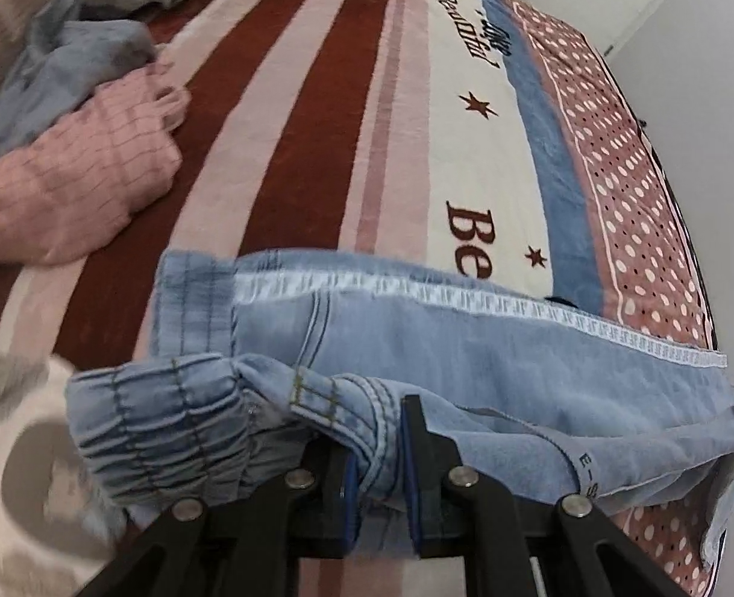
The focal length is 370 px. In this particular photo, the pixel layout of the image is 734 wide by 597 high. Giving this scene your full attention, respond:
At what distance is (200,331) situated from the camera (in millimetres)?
216

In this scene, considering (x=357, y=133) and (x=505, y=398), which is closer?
(x=505, y=398)

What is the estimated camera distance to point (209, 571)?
5.4 centimetres

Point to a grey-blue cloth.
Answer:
[63,61]

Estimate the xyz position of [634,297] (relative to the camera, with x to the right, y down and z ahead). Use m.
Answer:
(0.324, -0.004, 0.365)

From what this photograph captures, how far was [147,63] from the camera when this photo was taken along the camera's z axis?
0.28 meters

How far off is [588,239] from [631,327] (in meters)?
0.12

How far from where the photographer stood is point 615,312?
347 mm

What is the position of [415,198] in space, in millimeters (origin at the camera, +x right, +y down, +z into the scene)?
(44, -93, 332)

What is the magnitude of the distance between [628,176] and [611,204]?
0.399 feet

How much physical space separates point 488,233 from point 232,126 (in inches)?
10.65

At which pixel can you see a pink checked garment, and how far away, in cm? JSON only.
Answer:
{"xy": [81, 188], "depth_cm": 21.0}

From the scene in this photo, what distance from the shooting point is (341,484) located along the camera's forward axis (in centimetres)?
7.8

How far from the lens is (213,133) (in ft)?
1.02

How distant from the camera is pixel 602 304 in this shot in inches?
13.60

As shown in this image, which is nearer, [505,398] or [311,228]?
[505,398]

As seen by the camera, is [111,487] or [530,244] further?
[530,244]

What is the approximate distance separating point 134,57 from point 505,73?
0.52 meters

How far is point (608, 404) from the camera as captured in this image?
0.27 meters
